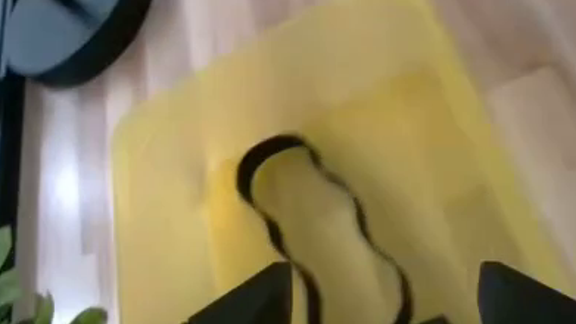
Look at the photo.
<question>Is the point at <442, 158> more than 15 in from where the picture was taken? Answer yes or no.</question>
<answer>no</answer>
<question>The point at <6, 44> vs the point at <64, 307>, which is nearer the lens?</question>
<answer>the point at <64, 307></answer>
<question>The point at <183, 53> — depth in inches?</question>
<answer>15.5 in</answer>
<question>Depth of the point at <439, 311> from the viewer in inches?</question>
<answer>8.4 in</answer>
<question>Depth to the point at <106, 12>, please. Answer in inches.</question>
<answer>16.5 in</answer>
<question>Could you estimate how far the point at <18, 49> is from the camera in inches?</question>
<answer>18.3 in</answer>
